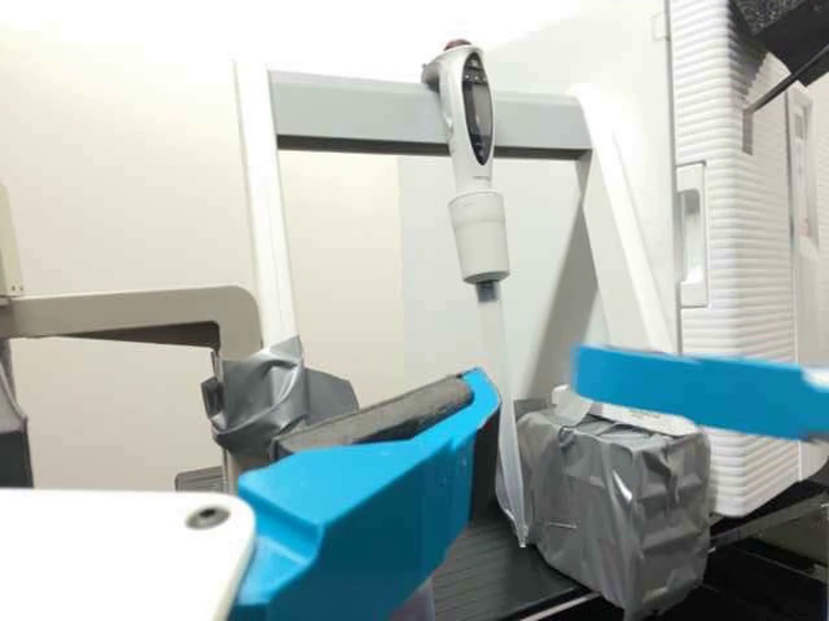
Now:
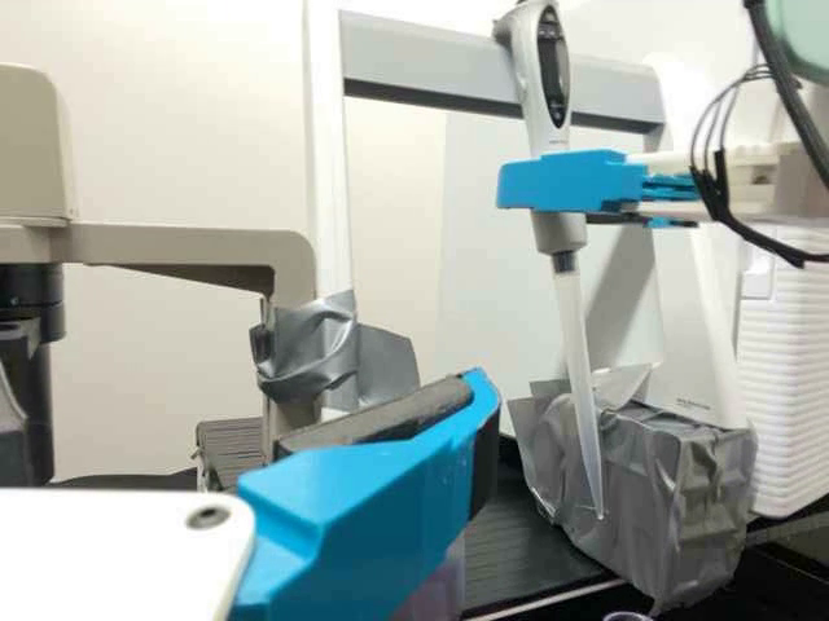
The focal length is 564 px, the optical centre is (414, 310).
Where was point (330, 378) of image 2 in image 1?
[281, 425]
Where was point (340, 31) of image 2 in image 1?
[270, 90]
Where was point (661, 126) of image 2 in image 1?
[589, 151]
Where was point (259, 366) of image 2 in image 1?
[213, 419]
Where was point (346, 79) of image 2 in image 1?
[279, 135]
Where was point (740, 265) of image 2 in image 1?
[676, 277]
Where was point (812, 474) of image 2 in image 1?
[770, 470]
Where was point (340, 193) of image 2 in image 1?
[279, 244]
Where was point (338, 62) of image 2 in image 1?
[270, 119]
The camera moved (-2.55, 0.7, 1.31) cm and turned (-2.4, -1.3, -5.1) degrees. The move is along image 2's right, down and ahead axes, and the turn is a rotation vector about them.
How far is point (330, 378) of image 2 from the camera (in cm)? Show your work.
In image 1: (281, 425)
Lens distortion: small
Corrected for the turn = (281, 425) rotated by (2.4, 1.3, 5.1) degrees = (287, 389)
Parallax in x = 287 - 330 = -43 px
Pixels from centre = 287 - 414 = -127 px
Depth = (focal length · move right - pixels from centre · move ahead) / parallax = (564 · (-2.55) - (-127) · 1.31) / (-43) = (-1438.2 - (-166.37)) / (-43) = -1271.83 / (-43) = 29.6 cm
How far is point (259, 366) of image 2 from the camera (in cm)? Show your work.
In image 1: (213, 419)
Lens distortion: small
Corrected for the turn = (213, 419) rotated by (2.4, 1.3, 5.1) degrees = (221, 377)
Parallax in x = 221 - 259 = -38 px
Pixels from centre = 221 - 414 = -193 px
Depth = (focal length · move right - pixels from centre · move ahead) / parallax = (564 · (-2.55) - (-193) · 1.31) / (-38) = (-1438.2 - (-252.83)) / (-38) = -1185.37 / (-38) = 31.2 cm
